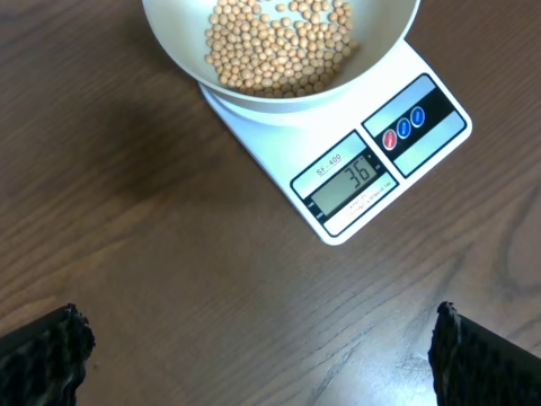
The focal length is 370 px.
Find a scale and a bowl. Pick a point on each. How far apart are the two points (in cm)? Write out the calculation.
Scale: pixel (344, 152), depth ≈ 28.6 cm
Bowl: pixel (178, 17), depth ≈ 25.5 cm
Difference across the image ≈ 15.2 cm
Depth difference = 28.6 - 25.5 = 3.1 cm
Total distance = √(difference across the image² + depth difference²) = √(15.2² + 3.1²) = 15.5 cm
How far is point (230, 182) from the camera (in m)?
0.305
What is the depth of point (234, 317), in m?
0.291
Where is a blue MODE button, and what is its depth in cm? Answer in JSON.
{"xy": [416, 113], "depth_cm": 28.9}
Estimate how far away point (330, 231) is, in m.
0.283
